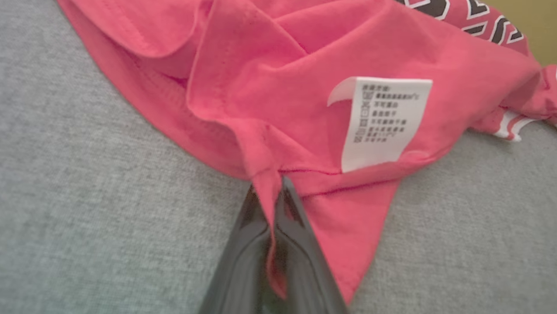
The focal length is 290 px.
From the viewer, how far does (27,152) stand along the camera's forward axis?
8.2cm

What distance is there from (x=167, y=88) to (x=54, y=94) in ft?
0.123

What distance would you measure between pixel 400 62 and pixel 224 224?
0.108m

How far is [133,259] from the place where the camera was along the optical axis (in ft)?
0.251

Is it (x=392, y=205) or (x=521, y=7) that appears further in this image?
(x=521, y=7)

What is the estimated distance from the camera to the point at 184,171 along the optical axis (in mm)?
95

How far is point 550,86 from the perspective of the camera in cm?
22.5

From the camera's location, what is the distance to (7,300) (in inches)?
2.48

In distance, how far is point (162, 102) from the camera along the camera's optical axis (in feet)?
0.348

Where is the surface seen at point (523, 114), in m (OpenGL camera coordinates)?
(0.166, 0.029, -0.194)

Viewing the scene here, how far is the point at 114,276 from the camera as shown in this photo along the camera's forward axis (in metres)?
0.073

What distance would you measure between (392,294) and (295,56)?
0.322ft

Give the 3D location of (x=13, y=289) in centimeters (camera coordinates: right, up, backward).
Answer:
(-6.4, -3.2, -6.4)

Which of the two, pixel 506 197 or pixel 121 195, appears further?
pixel 506 197

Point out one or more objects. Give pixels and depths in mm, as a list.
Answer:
- label (381, 120): 100 mm

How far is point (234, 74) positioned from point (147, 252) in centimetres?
7.1

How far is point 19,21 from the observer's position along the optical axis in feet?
0.360

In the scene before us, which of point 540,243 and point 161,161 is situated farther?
point 540,243
